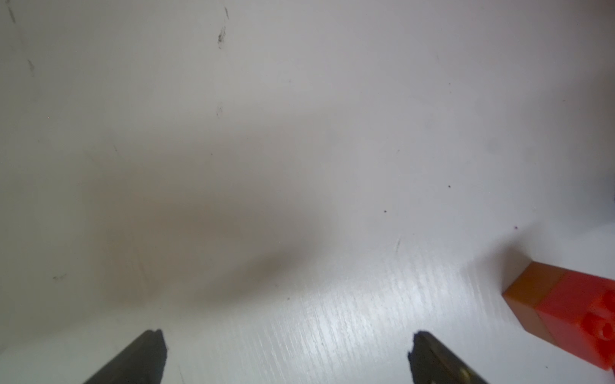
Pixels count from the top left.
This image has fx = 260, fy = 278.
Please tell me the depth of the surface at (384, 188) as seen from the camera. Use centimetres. The depth is 15.3 cm.
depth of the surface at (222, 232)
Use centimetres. Estimated at 13.3 cm.
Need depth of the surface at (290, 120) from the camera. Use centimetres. I'd estimate 14.1 cm.
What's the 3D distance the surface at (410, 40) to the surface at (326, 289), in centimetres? Estimated: 14.5 cm.
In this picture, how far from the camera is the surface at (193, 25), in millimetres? 131 mm from the camera.
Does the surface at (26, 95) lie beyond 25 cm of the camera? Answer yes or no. No
